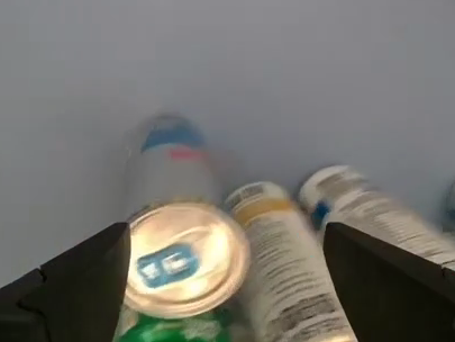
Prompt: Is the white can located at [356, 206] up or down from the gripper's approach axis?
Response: Down

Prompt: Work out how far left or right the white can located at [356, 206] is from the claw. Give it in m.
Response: 0.089 m right

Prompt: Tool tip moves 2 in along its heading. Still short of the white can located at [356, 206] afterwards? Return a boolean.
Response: True

